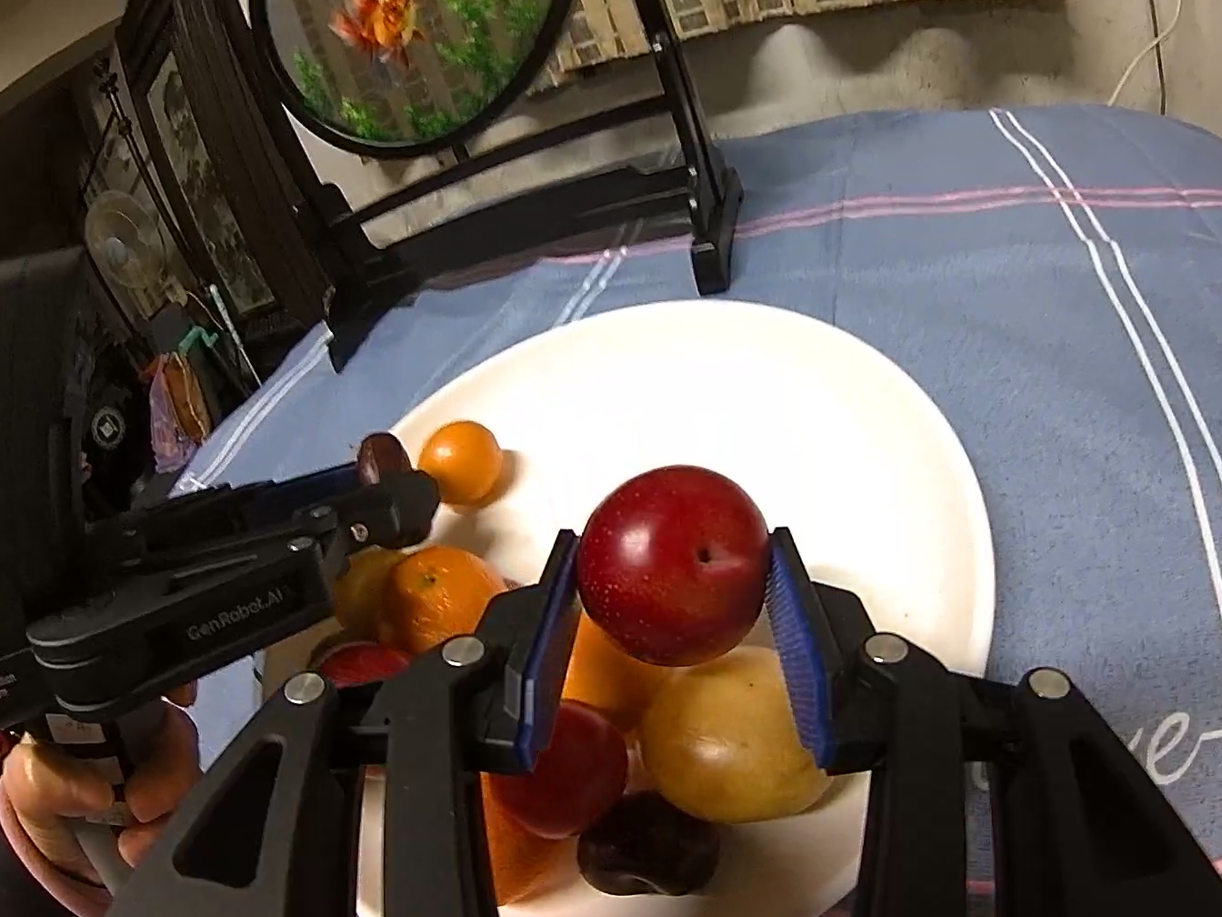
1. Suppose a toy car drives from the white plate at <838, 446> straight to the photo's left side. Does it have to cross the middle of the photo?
yes
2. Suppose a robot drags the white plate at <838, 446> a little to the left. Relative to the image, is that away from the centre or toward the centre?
toward the centre
